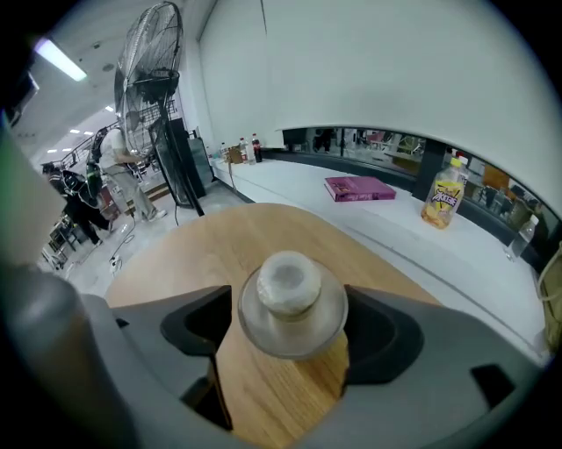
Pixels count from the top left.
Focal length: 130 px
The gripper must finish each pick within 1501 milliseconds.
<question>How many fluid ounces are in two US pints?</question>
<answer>Two US pints contain 32 US fluid ounces.</answer>
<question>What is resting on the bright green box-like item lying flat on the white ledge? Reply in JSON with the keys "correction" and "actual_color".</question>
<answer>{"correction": "The flat box-like item on the white ledge is not green, and nothing is clearly resting on it.", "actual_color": "magenta-purple"}</answer>
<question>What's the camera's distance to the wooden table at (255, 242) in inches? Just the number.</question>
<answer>8.6</answer>
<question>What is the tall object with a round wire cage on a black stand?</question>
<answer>A standing fan</answer>
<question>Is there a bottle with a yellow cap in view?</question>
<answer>Yes, there is</answer>
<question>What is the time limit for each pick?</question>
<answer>1501 milliseconds</answer>
